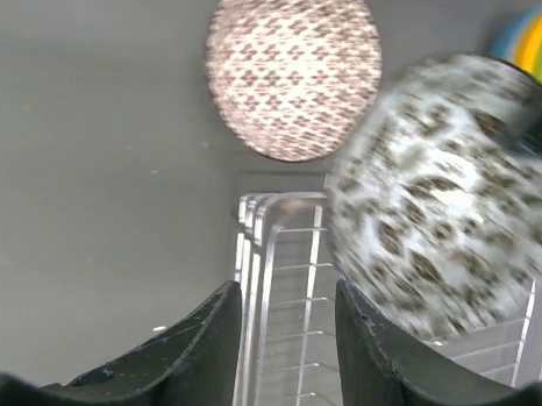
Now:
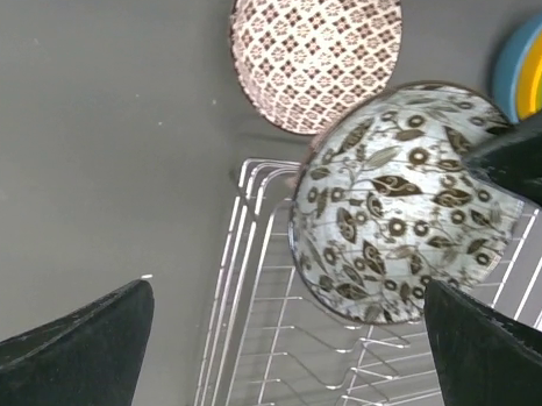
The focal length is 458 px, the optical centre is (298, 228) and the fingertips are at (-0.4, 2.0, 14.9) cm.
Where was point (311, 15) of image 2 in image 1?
[289, 48]
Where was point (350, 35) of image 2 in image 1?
[330, 61]
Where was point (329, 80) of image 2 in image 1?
[316, 108]
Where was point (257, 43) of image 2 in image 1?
[240, 81]
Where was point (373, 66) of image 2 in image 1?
[357, 87]
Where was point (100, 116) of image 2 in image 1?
[95, 172]
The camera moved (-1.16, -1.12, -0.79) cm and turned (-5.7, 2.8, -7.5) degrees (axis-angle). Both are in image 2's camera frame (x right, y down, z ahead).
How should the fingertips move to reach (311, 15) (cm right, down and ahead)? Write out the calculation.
Match in image 1: (289, 48)
Lens distortion: small
Without the rotation = (289, 48) rotated by (5.7, -2.8, 7.5) degrees = (293, -8)
Shift in y = -8 − 15 = -23 px
Pixels from centre = -8 − 228 = -236 px
Depth = (focal length × move down − pixels from centre × move ahead) / shift = (458 × (-1.12) − (-236) × (-0.79)) / (-23) = (-512.96 − 186.44) / (-23) = -699.4 / (-23) = 30.4 cm
Right of the camera ≈ 0.8 cm
Down from the camera ≈ -14.3 cm
From the fingertips = (right, down, depth) − fingertips = (0.8, -14.3, 30.4) − (-0.4, 2.0, 14.9) = (1.2, -16.3, 15.5) cm
Is that point where the fingertips would close? no
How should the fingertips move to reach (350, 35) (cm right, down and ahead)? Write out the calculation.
Match in image 1: (330, 61)
Lens distortion: small
Without the rotation = (330, 61) rotated by (5.7, -2.8, 7.5) degrees = (334, 13)
Shift in y = 13 − 35 = -22 px
Pixels from centre = 13 − 228 = -215 px
Depth = (focal length × move down − pixels from centre × move ahead) / shift = (458 × (-1.12) − (-215) × (-0.79)) / (-22) = (-512.96 − 169.85) / (-22) = -682.81 / (-22) = 31.0 cm
Right of the camera = (x − centre x) × depth / focal length = (350 − 298) × 31.0 / 458 = 3.5 cm
Down from the camera = (y − centre y) × depth / focal length = (35 − 228) × 31.0 / 458 = -13.1 cm
From the fingertips = (right, down, depth) − fingertips = (3.5, -13.1, 31.0) − (-0.4, 2.0, 14.9) = (3.9, -15.1, 16.1) cm
Is that point where the fingertips would close? no
